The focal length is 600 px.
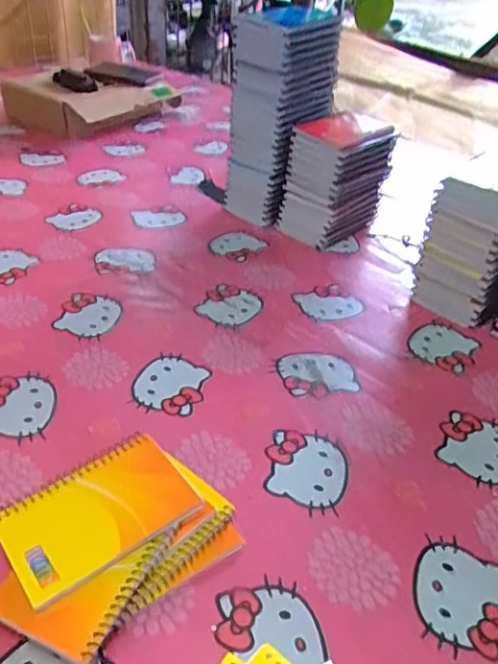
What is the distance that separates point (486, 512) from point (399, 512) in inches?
2.92

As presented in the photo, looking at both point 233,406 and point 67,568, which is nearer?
point 67,568

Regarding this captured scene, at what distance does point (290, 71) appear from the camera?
78.1 centimetres

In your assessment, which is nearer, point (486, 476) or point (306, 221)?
point (486, 476)

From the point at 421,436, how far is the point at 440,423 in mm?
27

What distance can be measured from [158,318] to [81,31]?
1645mm

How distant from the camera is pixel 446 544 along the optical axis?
18.86 inches

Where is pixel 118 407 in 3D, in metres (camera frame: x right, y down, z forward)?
(-0.126, 0.073, 0.577)

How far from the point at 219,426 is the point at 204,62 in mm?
1972

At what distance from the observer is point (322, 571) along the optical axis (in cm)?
45.1

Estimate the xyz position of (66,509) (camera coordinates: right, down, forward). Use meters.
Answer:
(-0.132, 0.129, 0.434)

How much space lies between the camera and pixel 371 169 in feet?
2.719

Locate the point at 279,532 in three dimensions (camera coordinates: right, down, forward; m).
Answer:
(0.024, 0.158, 0.476)

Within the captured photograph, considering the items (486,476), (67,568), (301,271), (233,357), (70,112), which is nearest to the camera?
(67,568)

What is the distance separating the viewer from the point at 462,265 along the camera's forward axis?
0.705 metres

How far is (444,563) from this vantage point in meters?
0.464

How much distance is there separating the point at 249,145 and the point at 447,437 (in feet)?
1.691

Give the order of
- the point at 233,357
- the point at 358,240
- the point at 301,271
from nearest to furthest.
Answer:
the point at 233,357
the point at 301,271
the point at 358,240

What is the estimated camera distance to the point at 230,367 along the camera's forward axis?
2.079ft

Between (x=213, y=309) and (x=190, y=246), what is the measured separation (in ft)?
0.511

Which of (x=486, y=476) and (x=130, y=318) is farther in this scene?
(x=130, y=318)

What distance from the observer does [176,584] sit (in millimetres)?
431

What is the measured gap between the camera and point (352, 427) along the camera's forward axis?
57.6 cm
